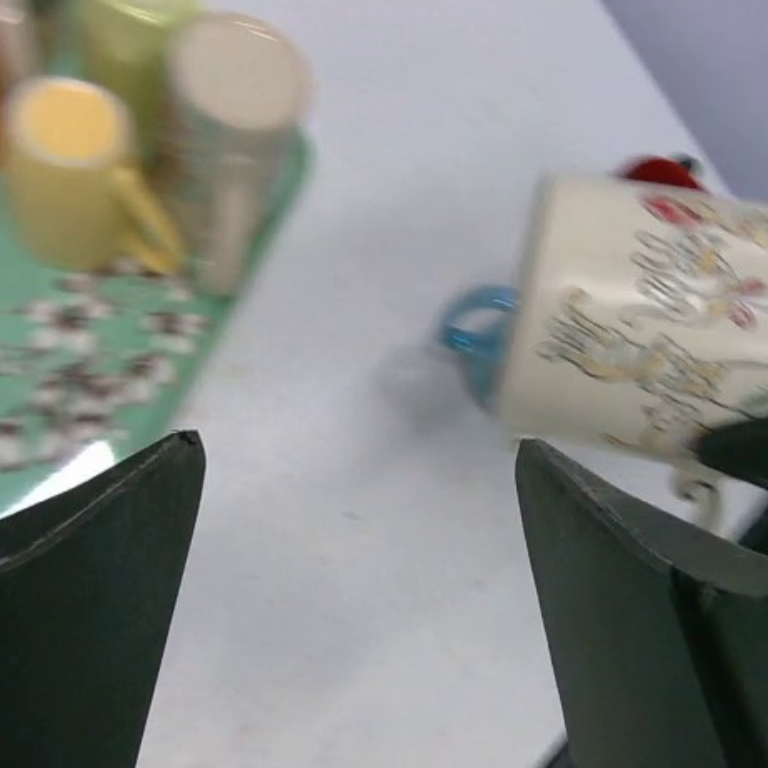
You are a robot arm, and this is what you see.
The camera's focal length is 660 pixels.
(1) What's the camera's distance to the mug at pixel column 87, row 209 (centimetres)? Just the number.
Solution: 36.4
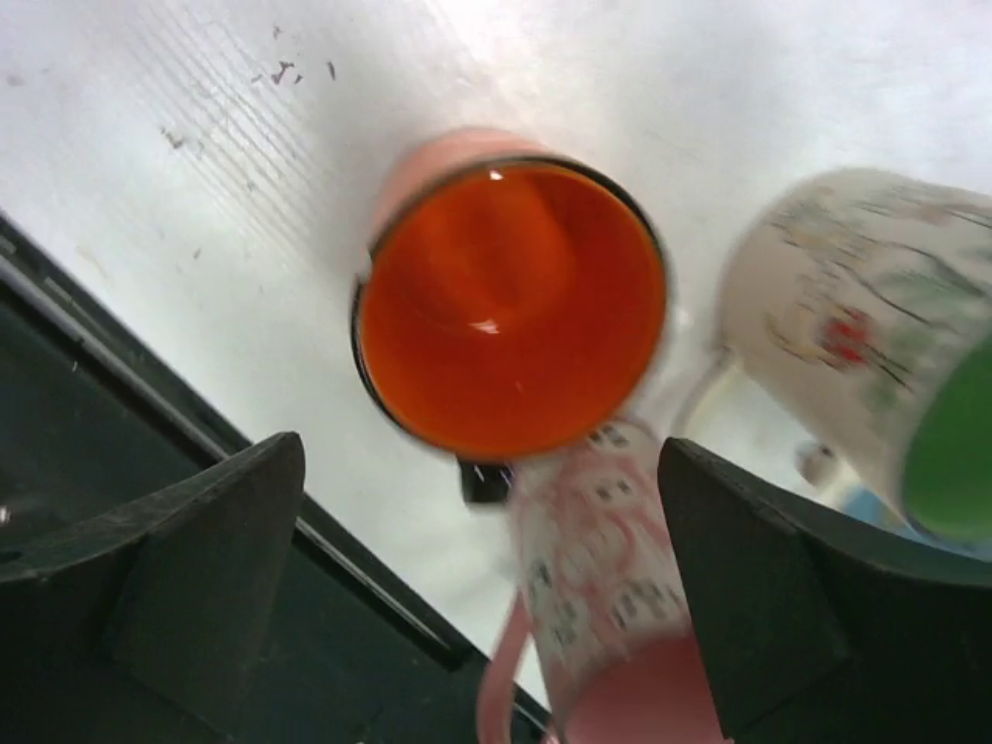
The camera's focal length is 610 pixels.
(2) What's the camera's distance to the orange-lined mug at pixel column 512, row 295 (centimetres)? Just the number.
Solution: 24.5
